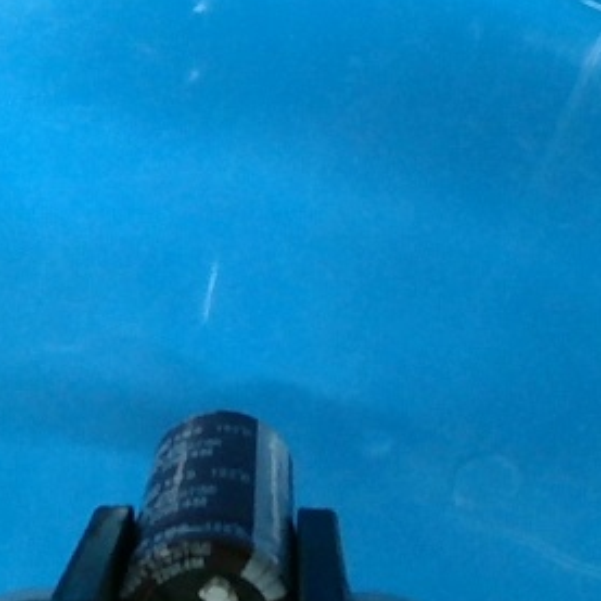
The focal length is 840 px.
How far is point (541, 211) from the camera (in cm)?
18.0
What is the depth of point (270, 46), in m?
0.168
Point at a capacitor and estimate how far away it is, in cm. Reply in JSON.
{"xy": [205, 547], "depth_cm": 13.3}
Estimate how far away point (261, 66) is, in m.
0.169
